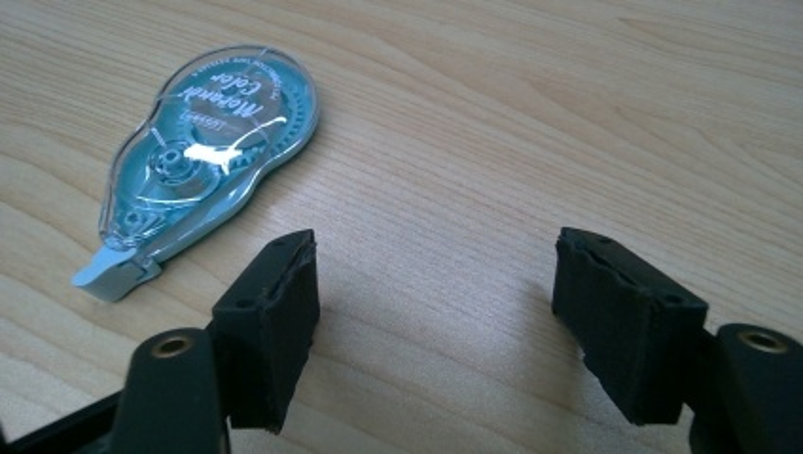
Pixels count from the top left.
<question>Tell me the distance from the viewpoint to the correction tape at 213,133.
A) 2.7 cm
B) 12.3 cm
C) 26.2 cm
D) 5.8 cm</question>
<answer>B) 12.3 cm</answer>
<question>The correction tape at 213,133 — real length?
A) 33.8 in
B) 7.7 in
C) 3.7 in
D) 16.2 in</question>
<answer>C) 3.7 in</answer>
